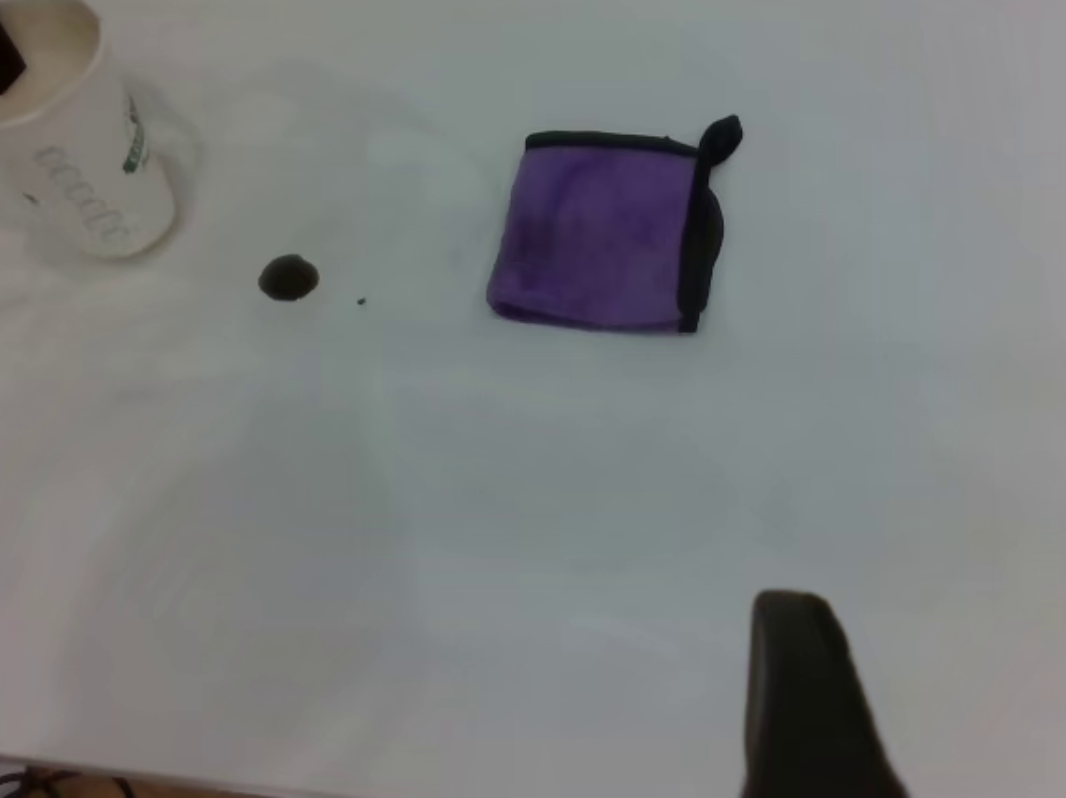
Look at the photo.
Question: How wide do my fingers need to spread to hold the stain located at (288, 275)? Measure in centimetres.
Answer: around 2.8 centimetres

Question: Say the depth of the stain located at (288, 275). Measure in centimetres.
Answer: around 60.5 centimetres

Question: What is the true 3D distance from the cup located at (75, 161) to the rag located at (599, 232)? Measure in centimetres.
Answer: around 25.6 centimetres

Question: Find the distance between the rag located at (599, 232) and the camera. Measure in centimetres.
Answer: around 59.5 centimetres

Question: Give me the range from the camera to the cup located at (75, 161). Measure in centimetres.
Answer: around 53.8 centimetres

